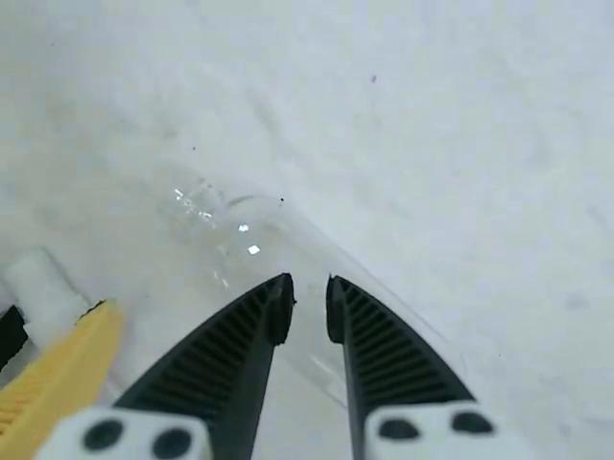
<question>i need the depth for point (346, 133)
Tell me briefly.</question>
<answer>The depth of point (346, 133) is 14.4 centimetres.</answer>
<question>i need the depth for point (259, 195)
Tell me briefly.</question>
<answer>The depth of point (259, 195) is 15.2 centimetres.</answer>
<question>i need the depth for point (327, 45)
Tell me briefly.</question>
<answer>The depth of point (327, 45) is 13.5 centimetres.</answer>
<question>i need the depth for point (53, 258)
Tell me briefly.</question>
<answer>The depth of point (53, 258) is 16.6 centimetres.</answer>
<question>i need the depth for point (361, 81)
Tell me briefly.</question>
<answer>The depth of point (361, 81) is 13.8 centimetres.</answer>
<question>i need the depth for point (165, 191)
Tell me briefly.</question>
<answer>The depth of point (165, 191) is 15.4 centimetres.</answer>
